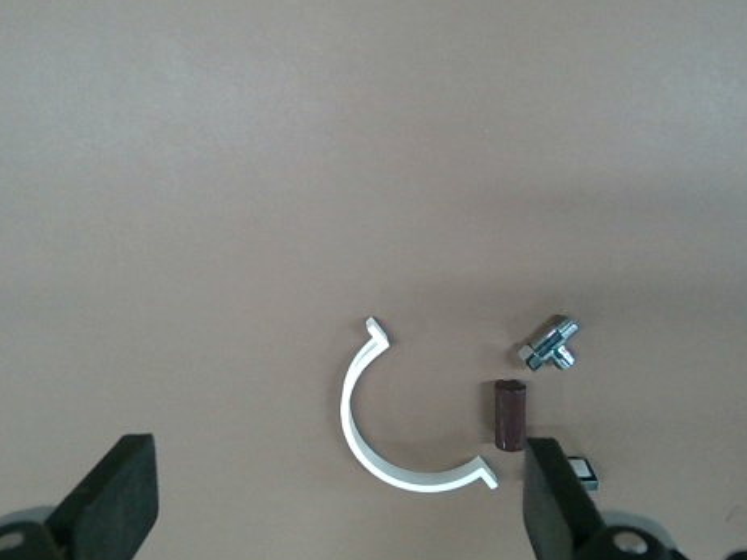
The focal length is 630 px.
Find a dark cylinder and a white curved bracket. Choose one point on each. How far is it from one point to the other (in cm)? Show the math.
Dark cylinder: pixel (509, 391), depth ≈ 57.9 cm
White curved bracket: pixel (476, 470), depth ≈ 59.2 cm
Offset in the image plane ≈ 8.3 cm
Depth offset = 59.2 - 57.9 = 1.3 cm
Total distance = √(offset in the image plane² + depth offset²) = √(8.3² + 1.3²) = 8.4 cm
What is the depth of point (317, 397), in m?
0.602
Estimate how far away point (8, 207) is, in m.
0.576
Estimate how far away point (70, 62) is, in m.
0.557
